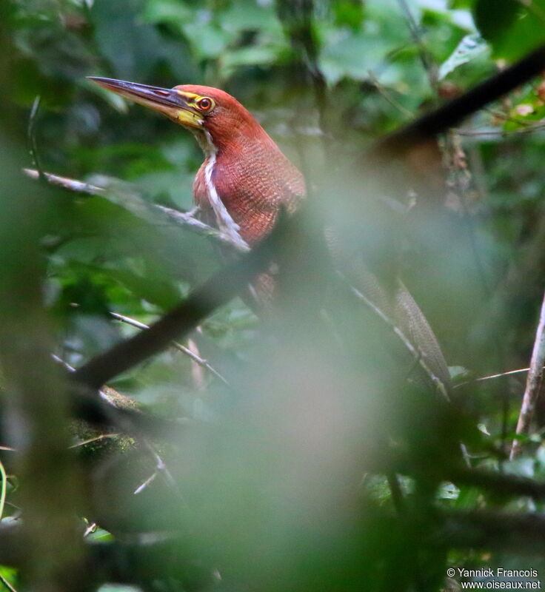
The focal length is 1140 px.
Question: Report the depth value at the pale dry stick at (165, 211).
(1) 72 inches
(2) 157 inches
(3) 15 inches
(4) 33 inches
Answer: 4

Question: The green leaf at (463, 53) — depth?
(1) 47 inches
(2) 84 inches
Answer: 1

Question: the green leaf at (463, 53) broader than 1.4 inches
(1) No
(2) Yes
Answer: 1

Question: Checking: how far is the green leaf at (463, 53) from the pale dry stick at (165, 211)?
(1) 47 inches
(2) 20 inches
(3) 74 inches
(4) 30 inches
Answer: 2

